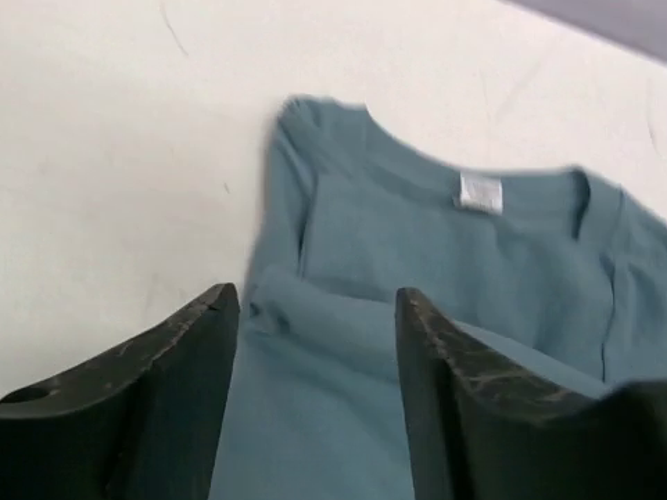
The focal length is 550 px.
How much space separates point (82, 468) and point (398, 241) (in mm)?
250

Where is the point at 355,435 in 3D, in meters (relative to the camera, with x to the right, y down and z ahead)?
(0.011, 0.093, 0.274)

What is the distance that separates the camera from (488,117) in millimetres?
348

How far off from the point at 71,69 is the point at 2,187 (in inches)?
2.99

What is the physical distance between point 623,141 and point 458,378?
0.349 meters

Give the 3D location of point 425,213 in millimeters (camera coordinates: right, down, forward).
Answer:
(52, -21, 309)

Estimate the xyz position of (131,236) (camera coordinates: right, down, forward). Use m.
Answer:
(-0.103, -0.007, 0.277)

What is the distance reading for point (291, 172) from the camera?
0.993ft

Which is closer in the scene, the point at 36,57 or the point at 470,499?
the point at 470,499

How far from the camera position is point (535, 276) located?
0.313m

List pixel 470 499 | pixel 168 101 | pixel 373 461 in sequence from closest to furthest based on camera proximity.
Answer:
pixel 470 499, pixel 373 461, pixel 168 101

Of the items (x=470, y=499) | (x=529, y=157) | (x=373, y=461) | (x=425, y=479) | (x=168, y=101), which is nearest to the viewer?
(x=470, y=499)

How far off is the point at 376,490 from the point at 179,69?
9.87 inches

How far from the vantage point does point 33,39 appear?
296 mm

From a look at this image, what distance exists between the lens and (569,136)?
0.358 metres

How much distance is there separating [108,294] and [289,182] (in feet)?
0.360

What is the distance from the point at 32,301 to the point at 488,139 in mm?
273

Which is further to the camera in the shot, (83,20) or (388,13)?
(388,13)

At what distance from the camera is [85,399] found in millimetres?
73

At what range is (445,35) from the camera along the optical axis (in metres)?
0.359

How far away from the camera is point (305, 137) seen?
1.013 feet

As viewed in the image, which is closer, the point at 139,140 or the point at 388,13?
the point at 139,140

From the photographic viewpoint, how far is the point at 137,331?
265 mm
